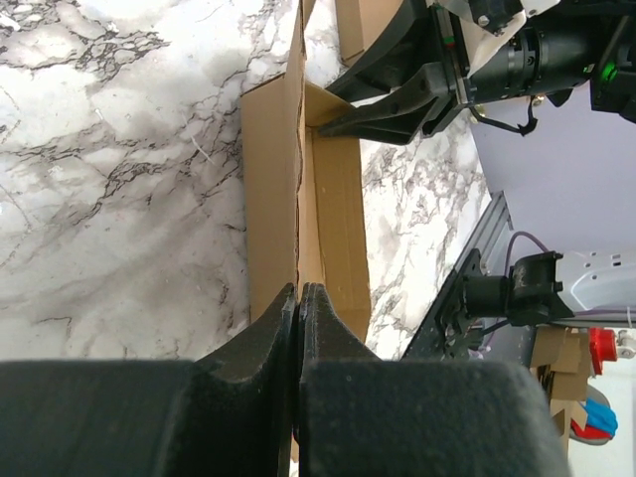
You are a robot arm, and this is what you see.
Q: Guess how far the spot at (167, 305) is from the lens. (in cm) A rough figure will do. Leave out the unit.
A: 25
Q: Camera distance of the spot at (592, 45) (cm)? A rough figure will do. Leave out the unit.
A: 27
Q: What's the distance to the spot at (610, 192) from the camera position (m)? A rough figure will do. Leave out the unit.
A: 0.70
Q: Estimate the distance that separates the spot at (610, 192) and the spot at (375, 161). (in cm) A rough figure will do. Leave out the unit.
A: 52
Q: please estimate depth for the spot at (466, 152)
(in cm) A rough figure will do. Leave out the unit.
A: 69
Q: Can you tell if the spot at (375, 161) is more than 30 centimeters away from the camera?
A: Yep.
